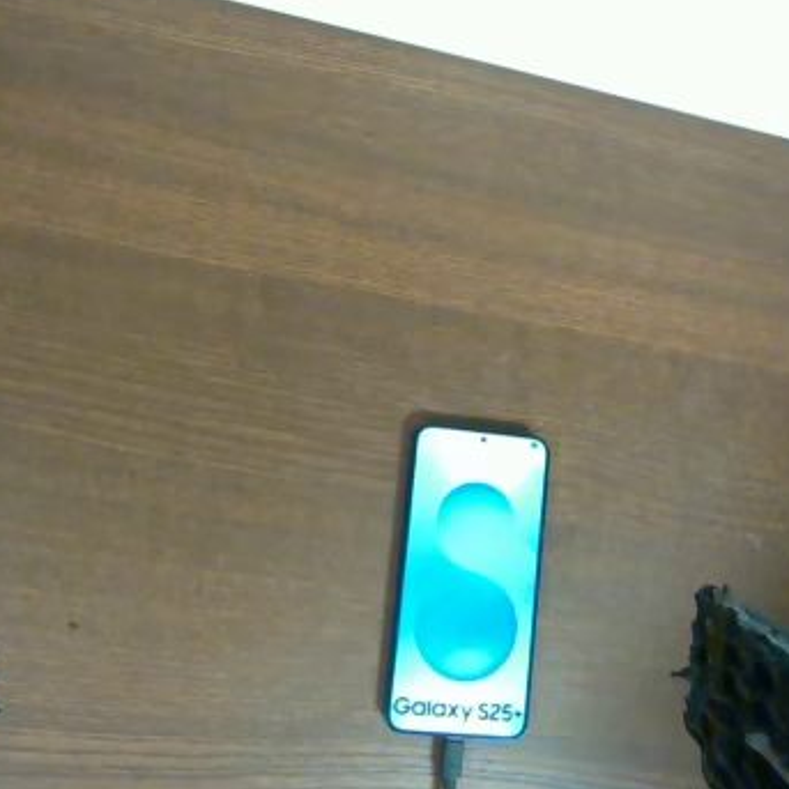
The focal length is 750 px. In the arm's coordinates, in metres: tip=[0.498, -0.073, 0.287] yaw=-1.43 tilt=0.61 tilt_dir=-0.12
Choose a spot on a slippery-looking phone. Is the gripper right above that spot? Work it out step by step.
Slippery-looking phone: pixel (475, 495)
Going straight down, the gripper lands at: (237, 519)
Gap right in the image ≈ 0.126 m
Gap up in the image ≈ 0.012 m
Image right, in the arm's axes = (cos(yaw), sin(yaw)) = (cos(-1.43), sin(-1.43)) = (0.140, -0.990)
Image up, in the arm's axes = (-sin(yaw), cos(yaw)) = (0.990, 0.140)
Move = gap right × image right + gap up × image up = 0.126 × (0.140, -0.990) + 0.012 × (0.990, 0.140) = (0.030, -0.123) m
New position = tip + move = (0.498, -0.073) + (0.030, -0.123) = (0.528, -0.196) m
Distance to move = √(0.030² + (-0.123)²) = 0.127 m
Lined up (within 0.02 m)? 0.127 ≥ 0.02, so no
